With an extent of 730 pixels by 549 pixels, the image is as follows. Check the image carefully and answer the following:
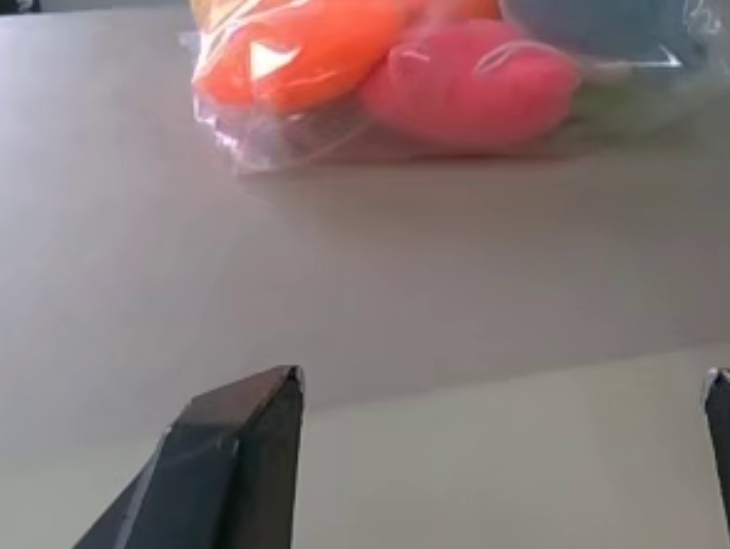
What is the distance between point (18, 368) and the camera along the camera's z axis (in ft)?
0.914

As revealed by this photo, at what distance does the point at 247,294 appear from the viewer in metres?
0.311

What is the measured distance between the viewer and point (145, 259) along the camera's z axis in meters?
0.327

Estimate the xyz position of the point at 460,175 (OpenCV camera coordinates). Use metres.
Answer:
(0.037, -0.037, 0.371)

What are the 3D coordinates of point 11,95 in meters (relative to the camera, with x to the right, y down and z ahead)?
(-0.149, -0.075, 0.431)

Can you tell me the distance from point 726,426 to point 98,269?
257mm

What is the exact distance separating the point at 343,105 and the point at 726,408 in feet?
0.963

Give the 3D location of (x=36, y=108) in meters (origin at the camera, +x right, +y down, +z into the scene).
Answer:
(-0.136, -0.069, 0.421)

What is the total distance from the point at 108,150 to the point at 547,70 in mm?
172

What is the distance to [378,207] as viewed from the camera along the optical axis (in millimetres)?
353

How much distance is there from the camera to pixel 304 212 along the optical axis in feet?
1.155

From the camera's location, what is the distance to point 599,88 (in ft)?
1.304

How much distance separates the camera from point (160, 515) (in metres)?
0.069

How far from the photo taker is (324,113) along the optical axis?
1.232 ft

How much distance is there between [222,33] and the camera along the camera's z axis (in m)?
0.391
